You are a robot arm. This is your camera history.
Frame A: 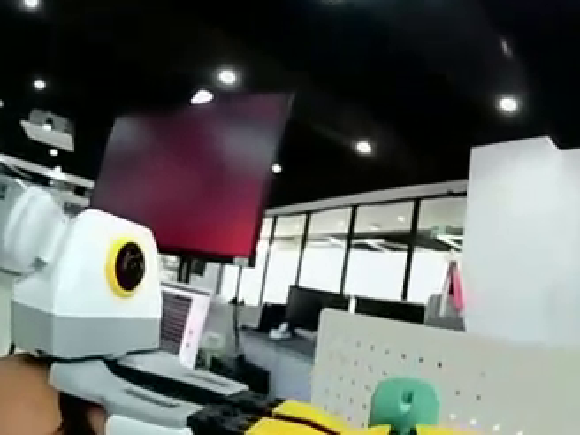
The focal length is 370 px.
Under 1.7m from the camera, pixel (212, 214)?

Yes.

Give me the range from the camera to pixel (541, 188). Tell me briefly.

Around 2.33m.

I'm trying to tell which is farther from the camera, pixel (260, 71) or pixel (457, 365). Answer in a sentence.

I think pixel (260, 71).

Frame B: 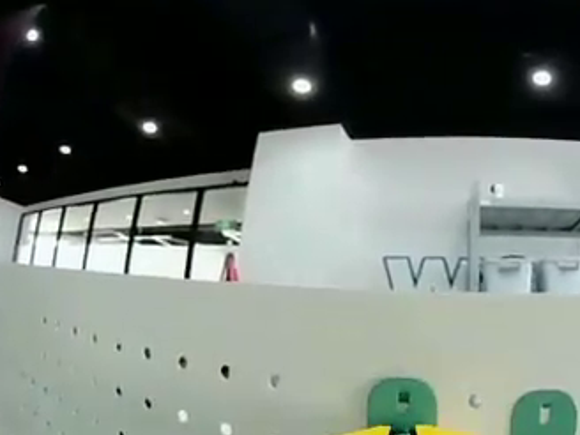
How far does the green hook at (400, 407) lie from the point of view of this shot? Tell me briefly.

Close to 0.11m.

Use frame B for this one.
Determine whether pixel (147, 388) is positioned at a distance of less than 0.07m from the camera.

No.

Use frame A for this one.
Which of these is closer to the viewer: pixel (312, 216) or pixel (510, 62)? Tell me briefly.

Going with pixel (510, 62).

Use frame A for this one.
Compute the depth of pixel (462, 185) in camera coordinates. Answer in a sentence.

I'd say 3.63m.

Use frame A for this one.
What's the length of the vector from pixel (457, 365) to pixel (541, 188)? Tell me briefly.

2.65m

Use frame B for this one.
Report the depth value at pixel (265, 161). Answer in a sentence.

It's about 3.00m away.

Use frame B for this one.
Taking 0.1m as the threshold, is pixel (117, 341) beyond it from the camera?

Yes.

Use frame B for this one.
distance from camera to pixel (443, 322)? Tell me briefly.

Approximately 0.12m.

